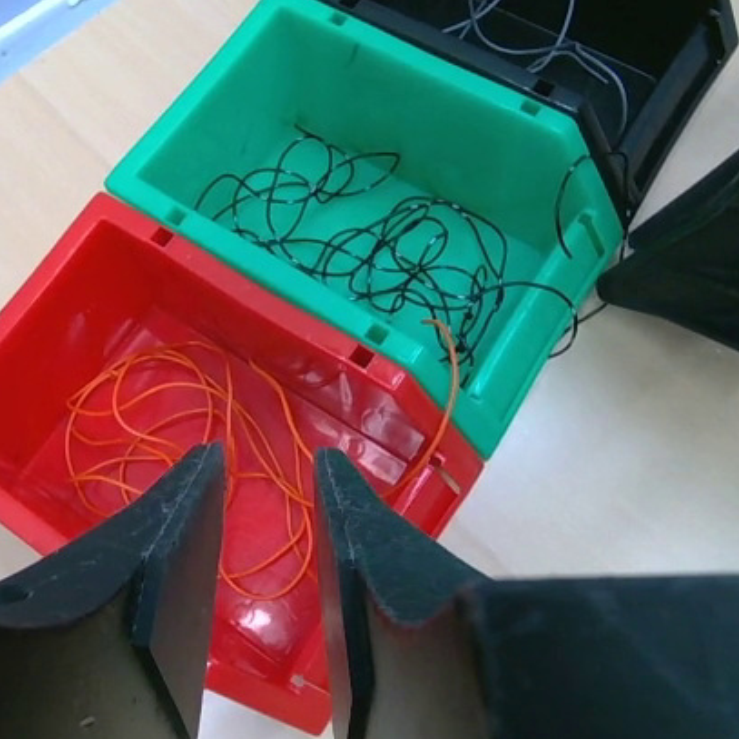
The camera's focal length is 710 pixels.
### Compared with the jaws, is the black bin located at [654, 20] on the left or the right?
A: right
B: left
A

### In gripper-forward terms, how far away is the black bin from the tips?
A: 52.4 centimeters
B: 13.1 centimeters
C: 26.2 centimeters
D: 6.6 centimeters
C

